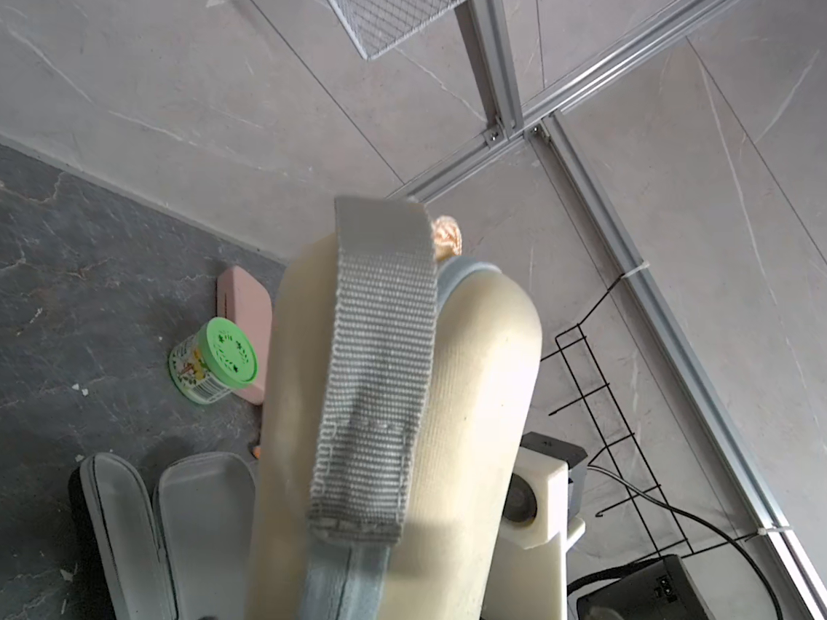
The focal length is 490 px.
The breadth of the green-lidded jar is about 79 millimeters.
